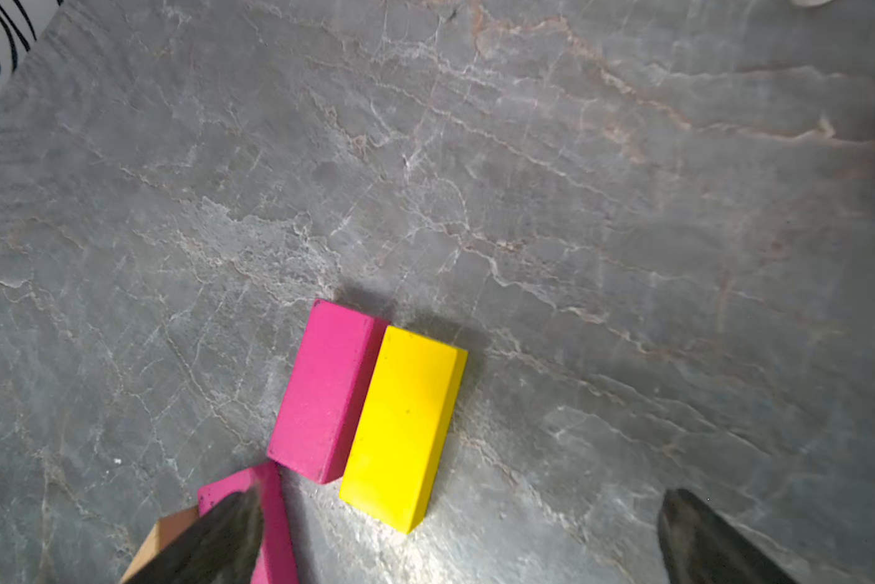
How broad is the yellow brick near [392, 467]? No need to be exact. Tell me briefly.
The yellow brick near [392, 467]: about 3 cm.

